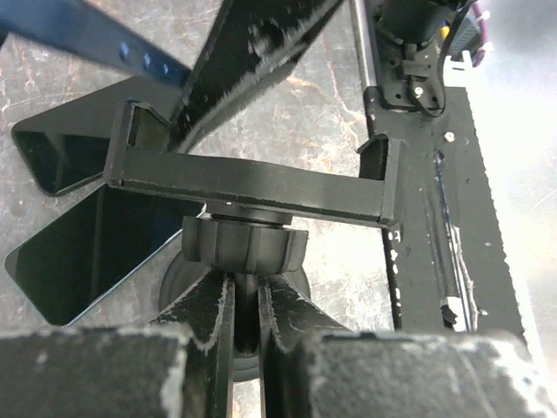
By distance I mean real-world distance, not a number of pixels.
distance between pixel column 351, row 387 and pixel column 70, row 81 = 0.367 m
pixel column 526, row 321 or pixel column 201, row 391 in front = pixel column 201, row 391
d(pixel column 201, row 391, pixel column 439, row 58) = 0.437 m
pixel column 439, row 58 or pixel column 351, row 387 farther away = pixel column 439, row 58
